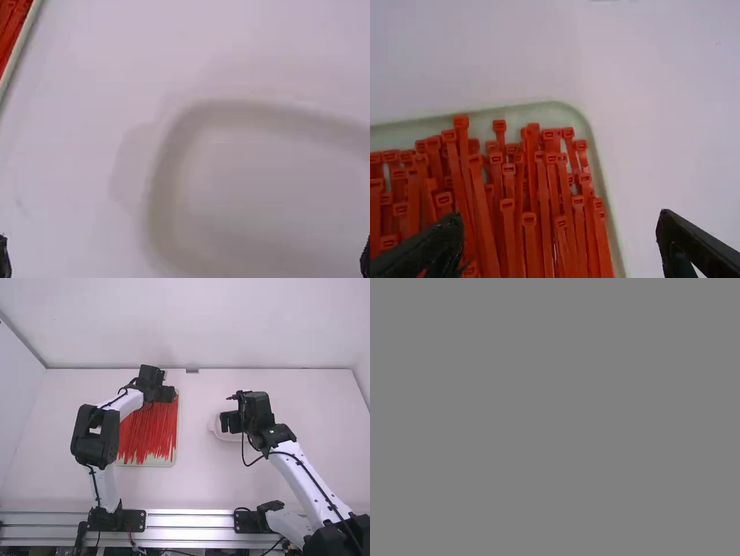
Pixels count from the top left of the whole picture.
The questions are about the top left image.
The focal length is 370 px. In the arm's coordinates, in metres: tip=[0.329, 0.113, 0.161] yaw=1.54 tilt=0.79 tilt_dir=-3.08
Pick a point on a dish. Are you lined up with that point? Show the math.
Dish: at (280, 189)
Going straight down, the gripper lands at: (212, 247)
Offset right in the picture ≈ 0.054 m
Offset up in the picture ≈ 0.043 m
Picture right, in the arm's axes = (cos(yaw), sin(yaw)) = (cos(1.54), sin(1.54)) = (0.031, 1.000)
Picture up, in the arm's axes = (-sin(yaw), cos(yaw)) = (-1.000, 0.031)
Move = offset right · picture right + offset up · picture up = 0.054 · (0.031, 1.000) + 0.043 · (-1.000, 0.031) = (-0.041, 0.055) m
Goal = tip + move = (0.329, 0.113) + (-0.041, 0.055) = (0.288, 0.168) m
Distance to move = √((-0.041)² + 0.055²) = 0.069 m
Lined up (within 0.02 m)? 0.069 ≥ 0.02, so no
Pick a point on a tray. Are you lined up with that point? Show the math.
Tray: at (24, 9)
Going straight down, the gripper lands at: (212, 247)
Offset right in the picture ≈ -0.172 m
Offset up in the picture ≈ 0.212 m
Picture right, in the arm's axes = (cos(yaw), sin(yaw)) = (cos(1.54), sin(1.54)) = (0.031, 1.000)
Picture up, in the arm's axes = (-sin(yaw), cos(yaw)) = (-1.000, 0.031)
Move = offset right · picture right + offset up · picture up = -0.172 · (0.031, 1.000) + 0.212 · (-1.000, 0.031) = (-0.217, -0.165) m
Goal = tip + move = (0.329, 0.113) + (-0.217, -0.165) = (0.112, -0.052) m
Distance to move = √((-0.217)² + (-0.165)²) = 0.273 m
Lined up (within 0.02 m)? 0.273 ≥ 0.02, so no
